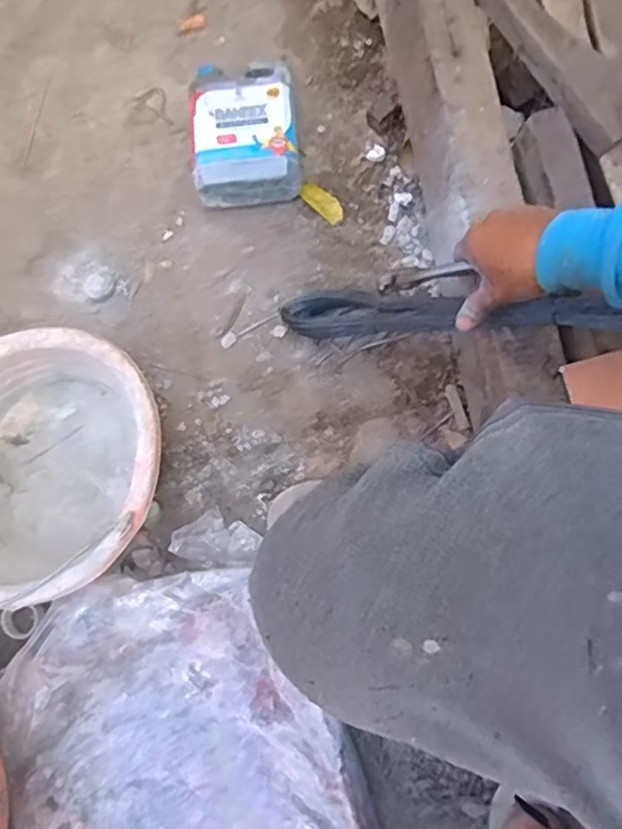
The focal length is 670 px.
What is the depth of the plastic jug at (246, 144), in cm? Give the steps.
Opposite edges: (250, 67), (250, 207)
Actual span ≈ 17.0 cm
Span in pixels = 207 − 67 = 140 px
Distance = focal length × actual span ÷ span in pixels = 670 × 17.0 ÷ 140 = 81.4 cm
